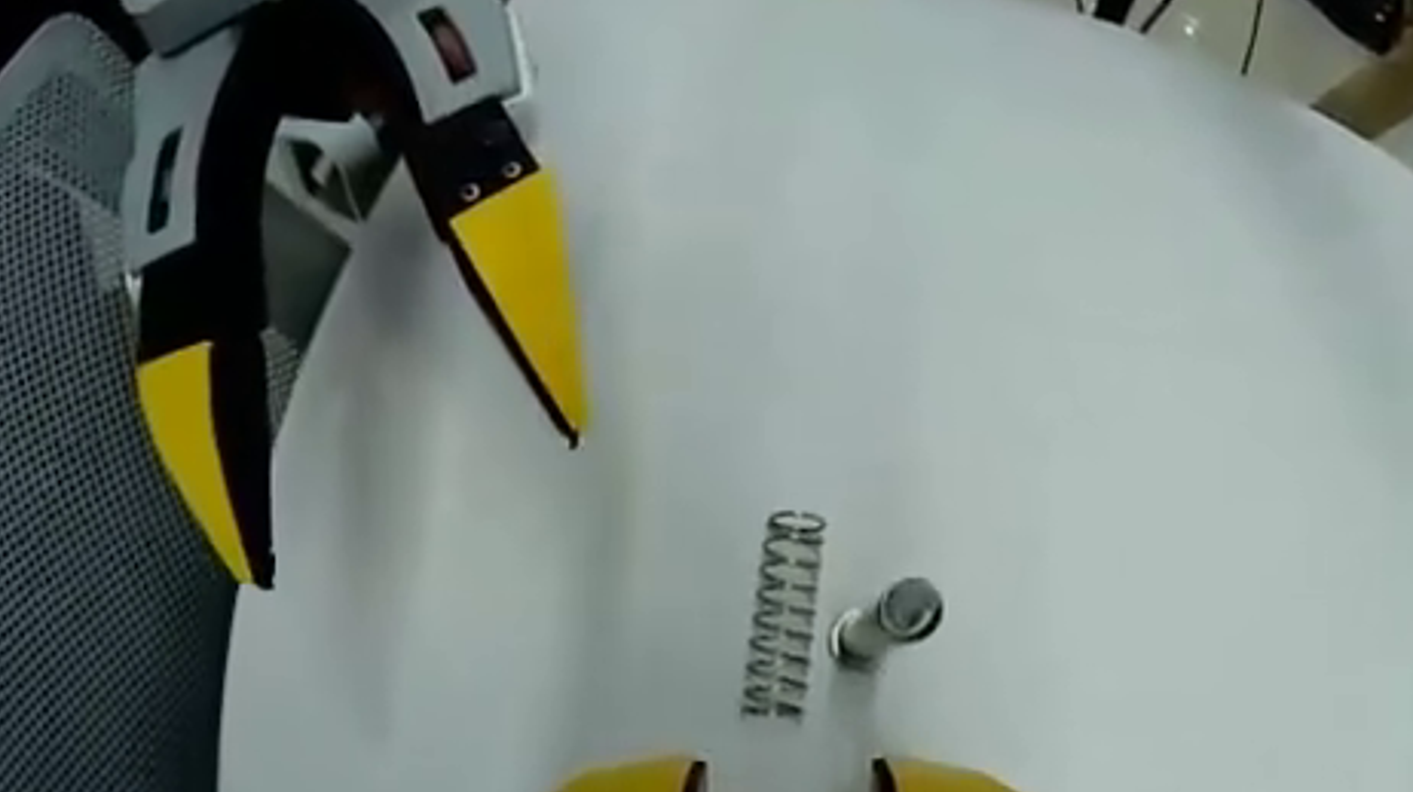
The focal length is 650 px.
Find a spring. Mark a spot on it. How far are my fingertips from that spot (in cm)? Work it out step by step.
Where the fingertips would meet: at (781, 777), depth ≈ 12.5 cm
Spring: at (790, 551), depth ≈ 17.3 cm
Ahead = object depth - fingertip depth = 17.3 - 12.5 = 4.8 cm
Right of the fingertips ≈ 0.4 cm
Down from the fingertips ≈ -4.3 cm
Total distance = √(ahead² + right² + down²) = √(4.8² + 0.4² + (-4.3)²) = 6.5 cm
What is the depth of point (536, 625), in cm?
16.5
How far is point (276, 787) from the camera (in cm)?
14.3
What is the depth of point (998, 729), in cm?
15.7
